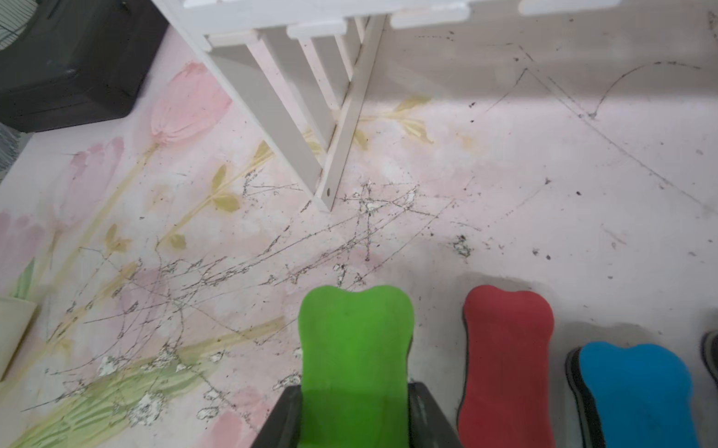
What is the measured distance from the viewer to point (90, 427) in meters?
0.208

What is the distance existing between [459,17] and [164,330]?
252 mm

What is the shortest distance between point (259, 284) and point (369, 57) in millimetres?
189

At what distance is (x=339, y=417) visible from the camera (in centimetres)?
8.4

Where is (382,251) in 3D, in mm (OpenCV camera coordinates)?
(15, 16, 200)

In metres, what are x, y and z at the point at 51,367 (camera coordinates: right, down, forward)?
(-0.243, 0.106, 0.237)

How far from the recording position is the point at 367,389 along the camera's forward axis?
87mm

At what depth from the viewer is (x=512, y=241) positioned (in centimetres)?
18.2

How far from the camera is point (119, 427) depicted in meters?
0.203

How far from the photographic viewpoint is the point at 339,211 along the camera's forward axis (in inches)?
8.70

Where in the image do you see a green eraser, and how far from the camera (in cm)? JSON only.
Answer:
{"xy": [356, 331], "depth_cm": 9.5}

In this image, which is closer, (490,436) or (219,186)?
(490,436)

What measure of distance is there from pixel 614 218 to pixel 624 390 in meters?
0.085

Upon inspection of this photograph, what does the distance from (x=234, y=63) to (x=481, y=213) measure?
0.503 ft

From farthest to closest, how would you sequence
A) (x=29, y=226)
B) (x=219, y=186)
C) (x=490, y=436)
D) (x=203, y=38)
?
1. (x=29, y=226)
2. (x=219, y=186)
3. (x=490, y=436)
4. (x=203, y=38)

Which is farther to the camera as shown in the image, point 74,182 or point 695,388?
point 74,182

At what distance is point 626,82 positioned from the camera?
7.85 inches

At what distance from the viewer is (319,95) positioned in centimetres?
19.4
